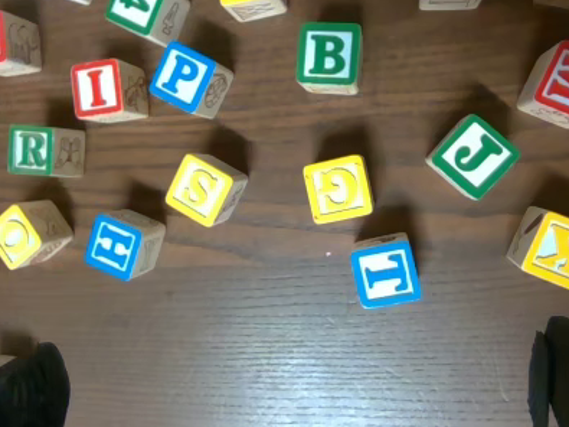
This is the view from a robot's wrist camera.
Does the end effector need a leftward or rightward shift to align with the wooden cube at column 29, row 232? Left
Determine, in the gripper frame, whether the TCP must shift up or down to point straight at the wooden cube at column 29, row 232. Down
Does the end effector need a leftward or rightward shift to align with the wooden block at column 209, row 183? Left
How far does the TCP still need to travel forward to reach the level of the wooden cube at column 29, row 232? 167 mm
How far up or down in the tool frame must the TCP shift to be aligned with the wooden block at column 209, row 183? Down: 23 mm
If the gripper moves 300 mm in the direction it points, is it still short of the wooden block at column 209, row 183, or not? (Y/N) N
